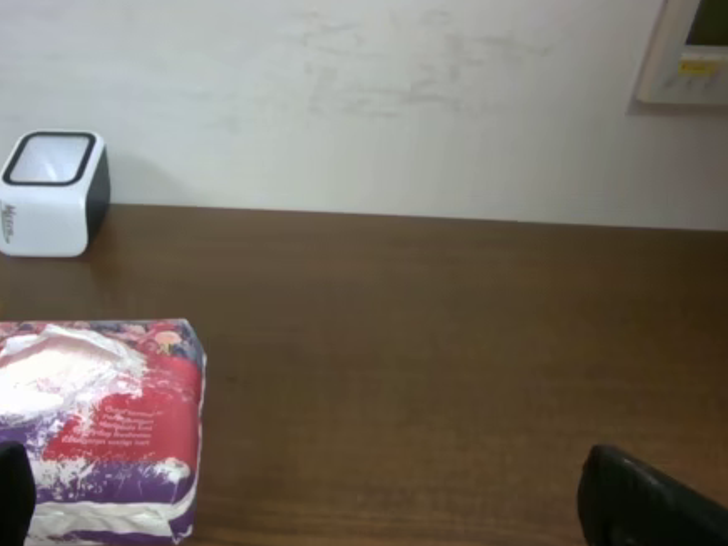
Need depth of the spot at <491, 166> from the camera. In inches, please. 25 in
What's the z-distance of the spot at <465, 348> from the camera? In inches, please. 17 in
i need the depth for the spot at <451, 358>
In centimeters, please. 41 cm
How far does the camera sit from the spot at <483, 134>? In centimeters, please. 61 cm
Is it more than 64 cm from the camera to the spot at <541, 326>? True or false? False
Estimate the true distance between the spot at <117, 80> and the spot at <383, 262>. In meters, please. 0.34 m
